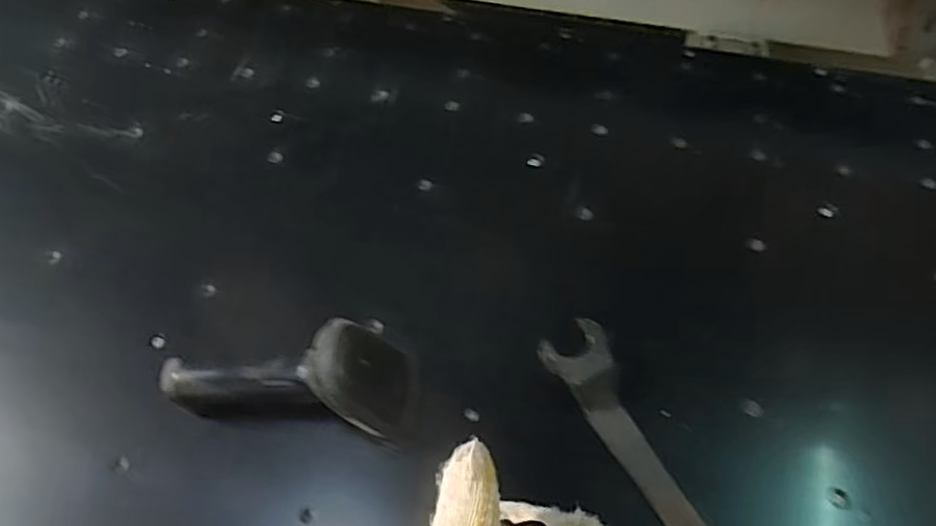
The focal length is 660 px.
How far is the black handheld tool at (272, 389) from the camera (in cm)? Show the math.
Edges: (162, 364), (413, 393)
Real size across the line of sight ≈ 17.2 cm
Size in pixels = √((413 − 162)² + (393 − 364)²) = 253 px
Depth = focal length × real size ÷ size in pixels = 660 × 17.2 ÷ 253 = 44.9 cm
